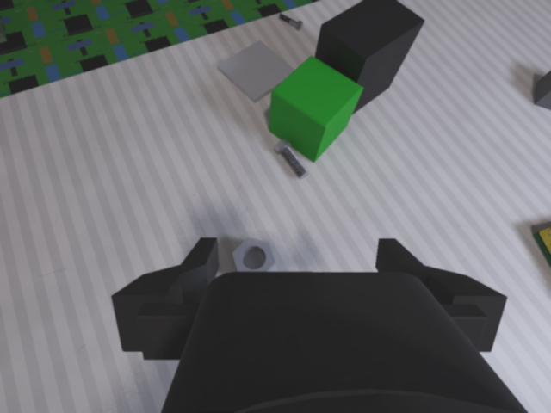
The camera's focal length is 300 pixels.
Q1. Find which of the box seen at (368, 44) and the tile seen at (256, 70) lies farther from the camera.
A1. tile

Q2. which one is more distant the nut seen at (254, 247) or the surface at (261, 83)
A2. surface at (261, 83)

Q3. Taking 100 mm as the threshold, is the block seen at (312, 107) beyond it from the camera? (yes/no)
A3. yes

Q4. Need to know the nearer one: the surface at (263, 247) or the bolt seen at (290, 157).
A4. surface at (263, 247)

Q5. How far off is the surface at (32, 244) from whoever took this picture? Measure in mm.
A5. 265

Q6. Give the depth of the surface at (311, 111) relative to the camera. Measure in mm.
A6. 262

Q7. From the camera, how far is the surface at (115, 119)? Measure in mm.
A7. 320

